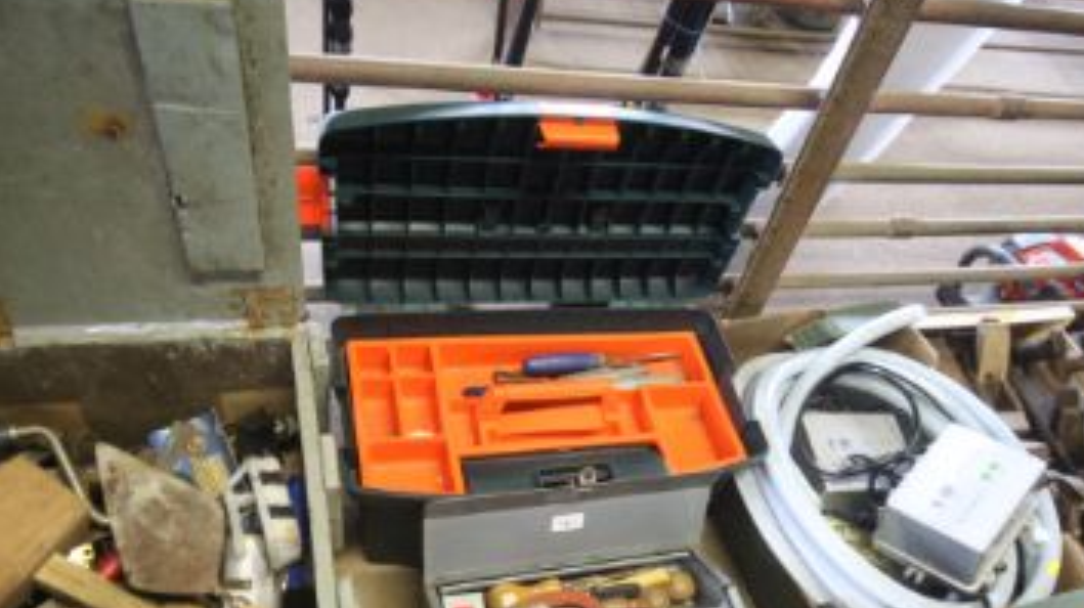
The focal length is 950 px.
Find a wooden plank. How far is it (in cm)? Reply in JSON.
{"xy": [833, 130], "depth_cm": 119.3}
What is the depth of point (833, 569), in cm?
118.9
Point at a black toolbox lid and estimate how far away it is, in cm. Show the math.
Position in the image: (535, 201)
Opposite edges: (333, 207), (775, 176)
Apparent size = sqrt((775 - 333)^2 + (207 - 176)^2) = 443 px
Actual size: about 53.4 cm
Depth = focal length * actual size / apparent size = 950 * 53.4 / 443 = 114.5 cm
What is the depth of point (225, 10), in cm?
80.0
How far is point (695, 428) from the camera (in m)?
1.222
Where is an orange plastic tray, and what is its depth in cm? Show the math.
Position in the image: (526, 416)
Opposite edges: (351, 409), (723, 403)
Apparent size = sqrt((723 - 351)^2 + (409 - 403)^2) = 372 px
Actual size: about 45.1 cm
Depth = focal length * actual size / apparent size = 950 * 45.1 / 372 = 115.2 cm
